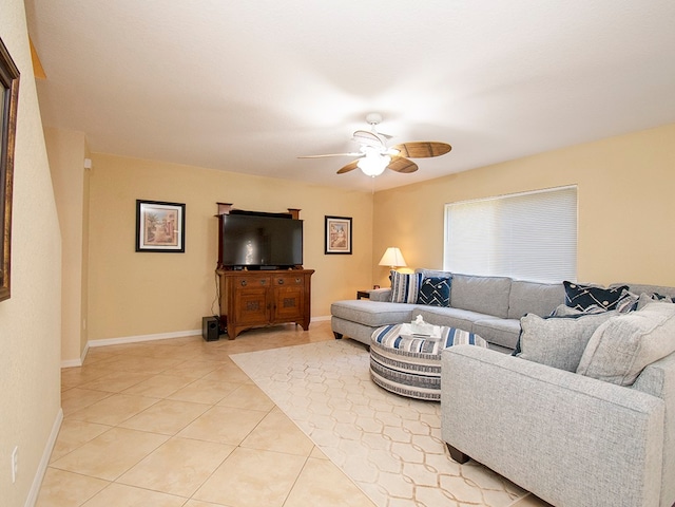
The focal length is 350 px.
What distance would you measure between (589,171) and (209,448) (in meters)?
4.22

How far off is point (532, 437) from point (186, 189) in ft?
15.4

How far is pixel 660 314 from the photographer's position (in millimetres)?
1589

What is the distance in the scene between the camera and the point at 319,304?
5988 millimetres

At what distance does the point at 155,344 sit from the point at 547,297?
459 cm

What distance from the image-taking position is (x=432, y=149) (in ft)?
9.38

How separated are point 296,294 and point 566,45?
4.08 metres

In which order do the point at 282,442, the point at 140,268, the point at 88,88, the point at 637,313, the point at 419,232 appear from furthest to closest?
the point at 419,232
the point at 140,268
the point at 88,88
the point at 282,442
the point at 637,313

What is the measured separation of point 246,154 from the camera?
4.21 m

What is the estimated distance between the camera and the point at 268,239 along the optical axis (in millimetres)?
5066

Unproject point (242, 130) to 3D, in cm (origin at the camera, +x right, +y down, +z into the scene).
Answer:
(-93, -119, 339)

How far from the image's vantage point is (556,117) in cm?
300

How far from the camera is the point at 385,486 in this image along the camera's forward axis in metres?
1.76

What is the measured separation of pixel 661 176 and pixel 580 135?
0.76 meters

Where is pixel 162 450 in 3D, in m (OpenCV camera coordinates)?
(-1.04, 1.17, 2.08)

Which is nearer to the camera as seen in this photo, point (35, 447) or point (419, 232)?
point (35, 447)

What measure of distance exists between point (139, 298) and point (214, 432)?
9.60 feet

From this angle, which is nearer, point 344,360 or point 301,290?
point 344,360

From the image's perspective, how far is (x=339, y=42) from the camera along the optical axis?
1.99 metres

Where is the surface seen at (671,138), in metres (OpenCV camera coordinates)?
(2.94, -1.01, 3.08)

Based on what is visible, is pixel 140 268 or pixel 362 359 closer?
pixel 362 359

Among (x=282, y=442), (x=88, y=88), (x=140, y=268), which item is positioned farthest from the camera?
(x=140, y=268)

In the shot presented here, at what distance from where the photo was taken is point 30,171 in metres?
1.54
